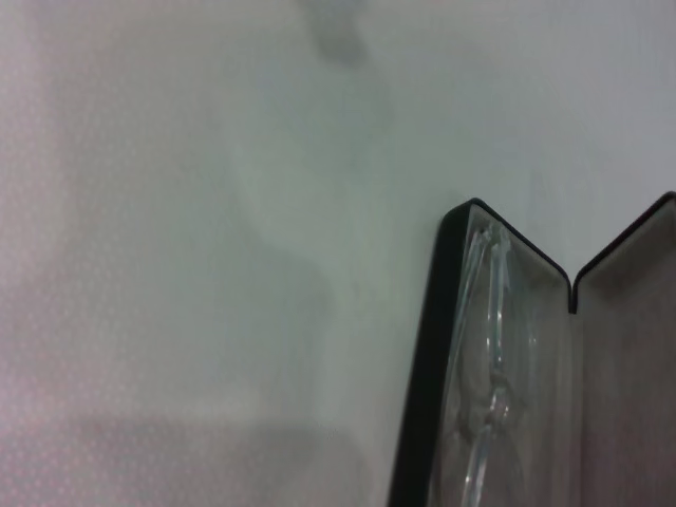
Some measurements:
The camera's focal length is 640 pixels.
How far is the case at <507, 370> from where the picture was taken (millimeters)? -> 224
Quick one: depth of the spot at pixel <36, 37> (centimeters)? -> 16.0
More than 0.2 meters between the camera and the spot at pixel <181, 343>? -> no
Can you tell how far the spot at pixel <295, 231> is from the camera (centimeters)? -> 19.7
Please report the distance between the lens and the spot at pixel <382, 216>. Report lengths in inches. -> 8.9
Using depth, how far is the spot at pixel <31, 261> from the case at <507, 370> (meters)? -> 0.155
